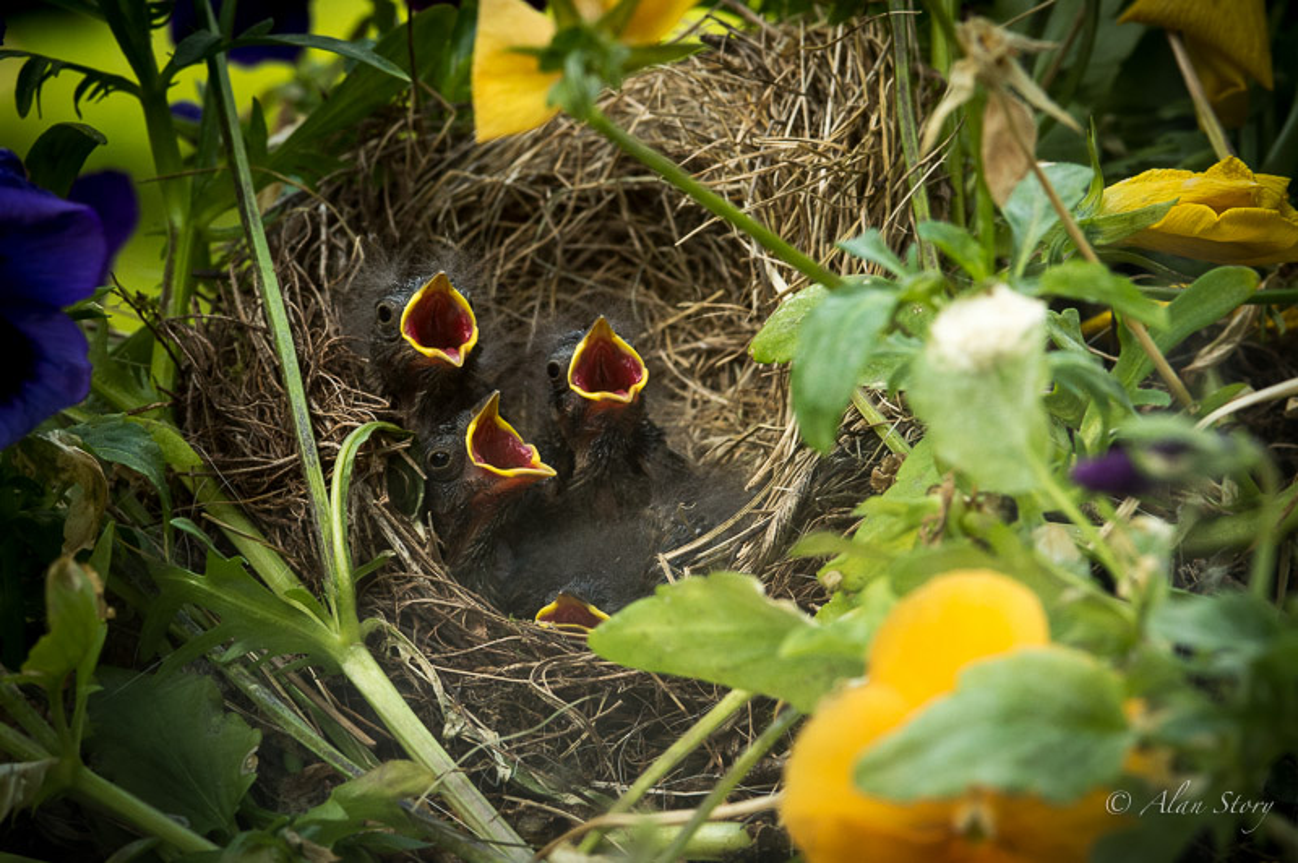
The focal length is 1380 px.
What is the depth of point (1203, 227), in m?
0.270
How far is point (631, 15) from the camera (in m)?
0.192
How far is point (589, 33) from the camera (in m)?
0.189
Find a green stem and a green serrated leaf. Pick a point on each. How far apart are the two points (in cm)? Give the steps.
Green stem: pixel (709, 200), depth ~ 21.3 cm
Green serrated leaf: pixel (722, 638), depth ~ 20.9 cm
Gap in the image plane ~ 6.7 cm
Depth gap = 21.3 - 20.9 = 0.4 cm
Total distance = sqrt(gap in the image plane**2 + depth gap**2) = sqrt(6.7**2 + 0.4**2) = 6.7 cm
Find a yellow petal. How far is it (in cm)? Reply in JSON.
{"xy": [953, 631], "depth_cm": 16.6}
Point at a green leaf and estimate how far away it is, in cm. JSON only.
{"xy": [1008, 732], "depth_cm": 15.4}
